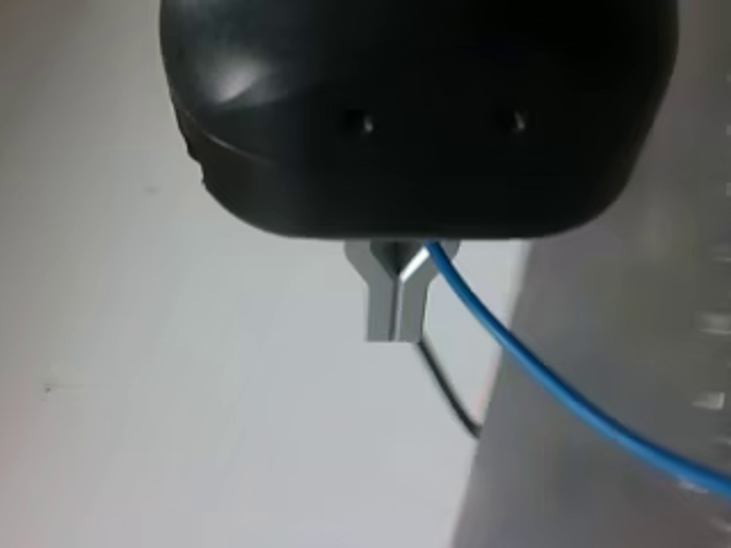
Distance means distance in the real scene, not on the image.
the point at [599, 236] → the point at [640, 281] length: 1.8 centimeters
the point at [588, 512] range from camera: 16.3 centimeters
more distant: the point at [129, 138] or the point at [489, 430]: The point at [129, 138]
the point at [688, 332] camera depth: 17.6 centimeters
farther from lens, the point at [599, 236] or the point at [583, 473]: The point at [599, 236]
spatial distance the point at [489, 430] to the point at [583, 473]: 2.5 centimeters
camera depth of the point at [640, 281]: 18.6 centimeters
